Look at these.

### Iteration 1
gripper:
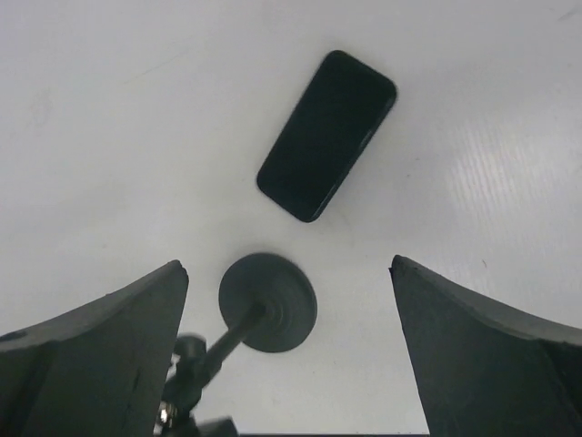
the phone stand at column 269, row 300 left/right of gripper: left

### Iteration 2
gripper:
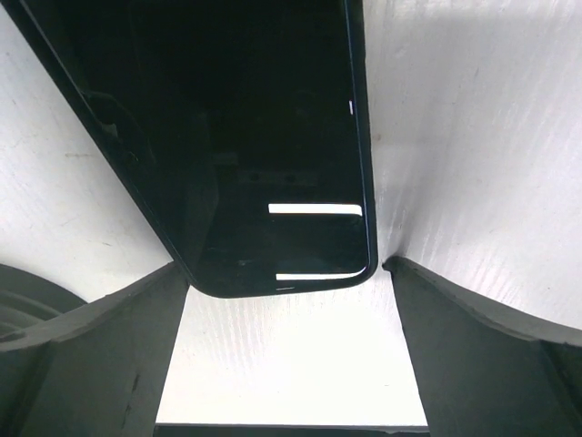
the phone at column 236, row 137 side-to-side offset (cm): left by 1.5
